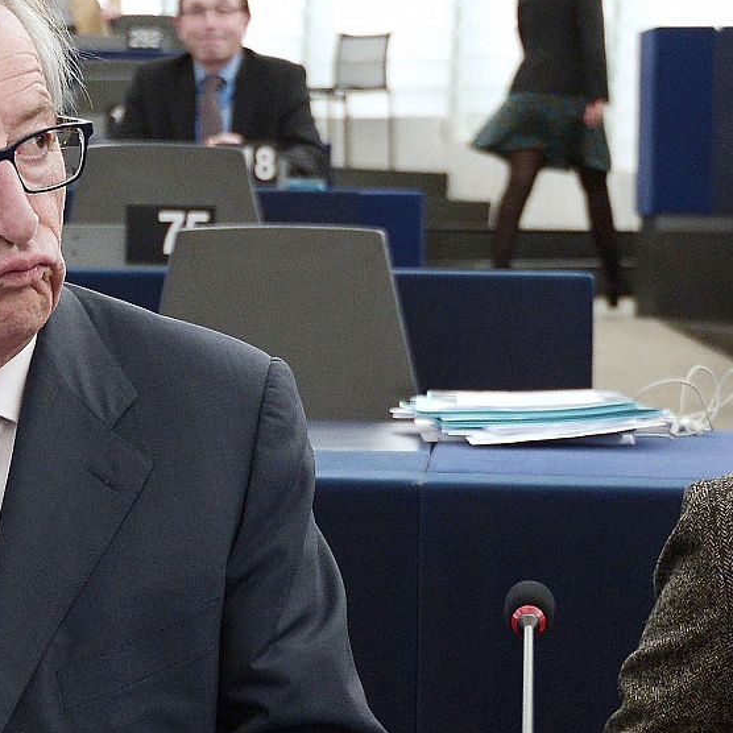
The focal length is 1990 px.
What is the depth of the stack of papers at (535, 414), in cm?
240.6
